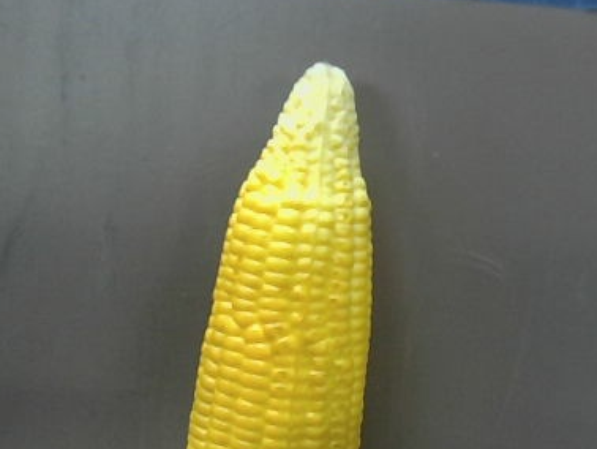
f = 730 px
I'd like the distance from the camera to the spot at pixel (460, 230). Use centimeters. The depth is 22.0 cm.
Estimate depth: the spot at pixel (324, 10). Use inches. Around 8.6 in.
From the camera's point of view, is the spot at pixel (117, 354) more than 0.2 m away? yes
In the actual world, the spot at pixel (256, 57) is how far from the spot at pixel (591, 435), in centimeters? ~15.7 cm
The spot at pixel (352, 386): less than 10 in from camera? yes
